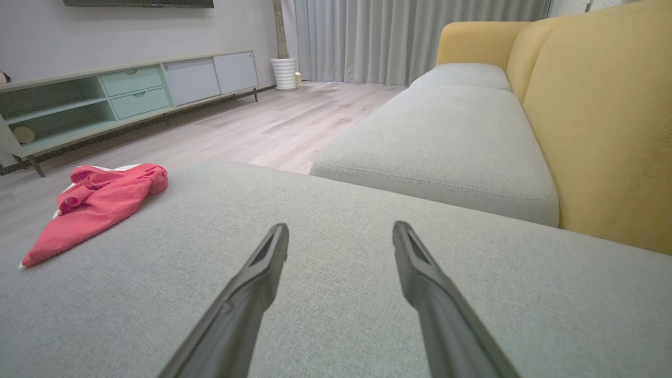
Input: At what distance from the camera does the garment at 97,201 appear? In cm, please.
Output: Its depth is about 40 centimeters.
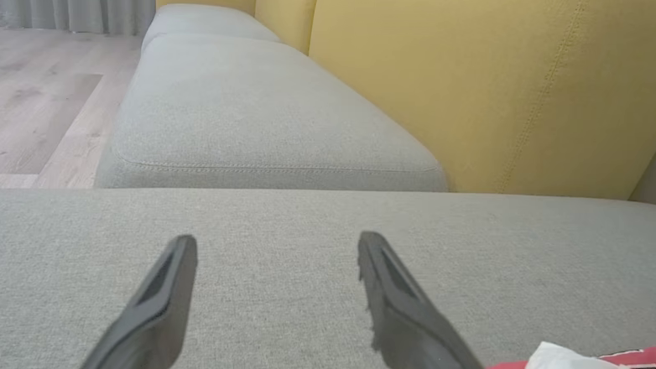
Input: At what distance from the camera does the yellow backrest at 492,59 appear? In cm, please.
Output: Its depth is about 71 centimeters.
